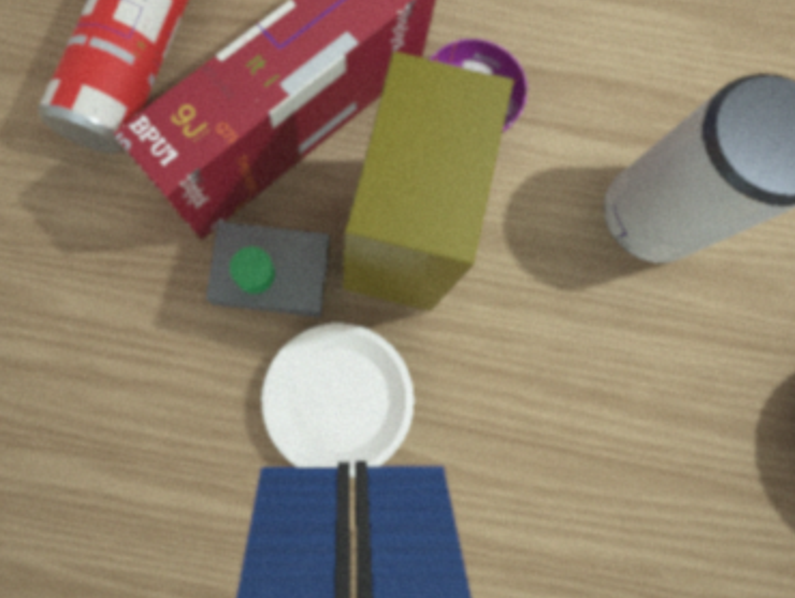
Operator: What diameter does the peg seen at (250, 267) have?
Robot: Roughly 24 mm.
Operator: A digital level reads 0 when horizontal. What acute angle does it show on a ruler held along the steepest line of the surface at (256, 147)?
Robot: Roughly 90 deg.
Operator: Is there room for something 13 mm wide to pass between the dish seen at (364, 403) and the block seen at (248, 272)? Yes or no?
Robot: No.
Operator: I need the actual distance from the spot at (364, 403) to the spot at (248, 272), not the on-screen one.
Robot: Roughly 103 mm.
